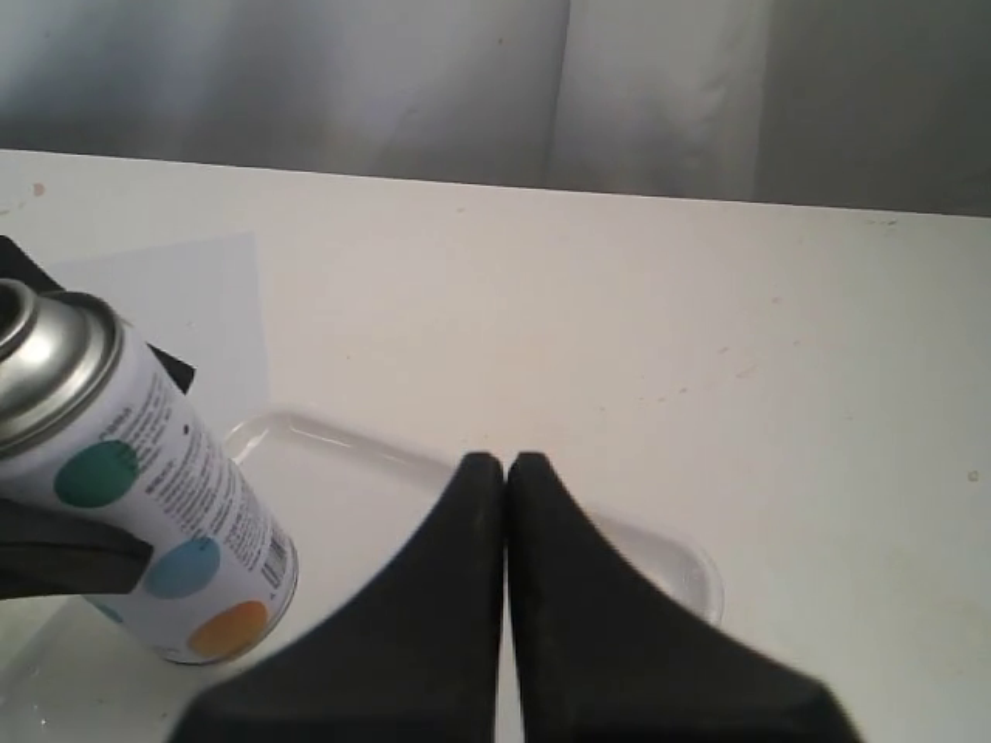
Horizontal alignment with the can requires moving which way, left or right? Return JSON.
Answer:
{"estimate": "left"}
Measured only along the gripper's pointing direction, how far away from the fingertips is the can? Answer in inches. Return JSON.
Answer:
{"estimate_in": 2.8}
Q: how far are the fingertips from the tray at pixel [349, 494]? Answer in inches. Return JSON.
Answer:
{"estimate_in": 10.9}
